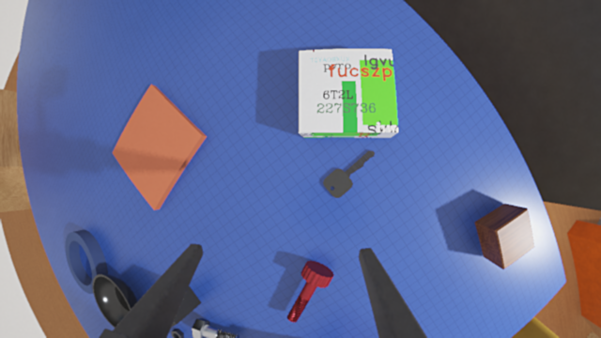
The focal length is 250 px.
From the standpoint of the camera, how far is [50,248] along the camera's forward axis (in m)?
0.32

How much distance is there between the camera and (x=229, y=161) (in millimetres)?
247

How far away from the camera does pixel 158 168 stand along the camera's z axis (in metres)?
0.25

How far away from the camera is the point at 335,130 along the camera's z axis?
19.6 cm

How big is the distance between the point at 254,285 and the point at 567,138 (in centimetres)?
49.7

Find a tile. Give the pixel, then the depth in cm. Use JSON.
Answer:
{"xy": [157, 145], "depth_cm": 25.3}

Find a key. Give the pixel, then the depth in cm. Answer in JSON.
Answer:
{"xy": [343, 177], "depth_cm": 22.6}

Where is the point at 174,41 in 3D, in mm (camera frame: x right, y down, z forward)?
(-161, -163, 263)

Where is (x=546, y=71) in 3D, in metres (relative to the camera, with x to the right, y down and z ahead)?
(0.347, -0.138, 0.212)

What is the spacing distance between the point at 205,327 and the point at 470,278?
30.1 cm

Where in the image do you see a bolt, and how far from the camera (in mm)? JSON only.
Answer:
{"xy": [314, 278], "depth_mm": 204}

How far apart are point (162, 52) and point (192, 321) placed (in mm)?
348

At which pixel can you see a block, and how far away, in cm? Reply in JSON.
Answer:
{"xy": [505, 235], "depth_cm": 16.2}

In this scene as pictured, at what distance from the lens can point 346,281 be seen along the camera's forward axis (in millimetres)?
227

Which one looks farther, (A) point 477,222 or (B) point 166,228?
(B) point 166,228

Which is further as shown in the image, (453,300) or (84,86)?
(84,86)

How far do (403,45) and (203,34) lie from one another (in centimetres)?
22.8

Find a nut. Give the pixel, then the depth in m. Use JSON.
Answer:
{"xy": [177, 333], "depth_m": 0.253}

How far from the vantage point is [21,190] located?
750mm

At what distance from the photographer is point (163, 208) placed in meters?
0.26

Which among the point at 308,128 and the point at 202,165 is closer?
the point at 308,128

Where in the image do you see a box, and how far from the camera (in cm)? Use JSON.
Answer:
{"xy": [346, 94], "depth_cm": 19.4}

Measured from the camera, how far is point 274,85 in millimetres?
240
